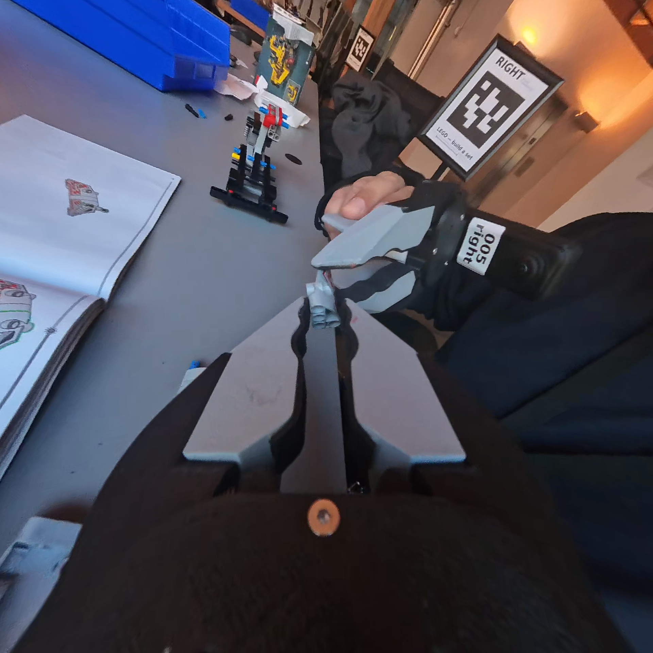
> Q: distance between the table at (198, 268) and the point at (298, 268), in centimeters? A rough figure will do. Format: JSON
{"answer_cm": 10}
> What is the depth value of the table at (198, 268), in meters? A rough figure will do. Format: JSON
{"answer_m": 0.23}
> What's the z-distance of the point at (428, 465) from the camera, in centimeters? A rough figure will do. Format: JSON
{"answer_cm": 6}
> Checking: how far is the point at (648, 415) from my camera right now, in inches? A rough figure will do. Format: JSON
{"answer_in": 7}
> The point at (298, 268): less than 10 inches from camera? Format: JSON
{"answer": false}
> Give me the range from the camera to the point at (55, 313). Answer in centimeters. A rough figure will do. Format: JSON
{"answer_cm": 14}
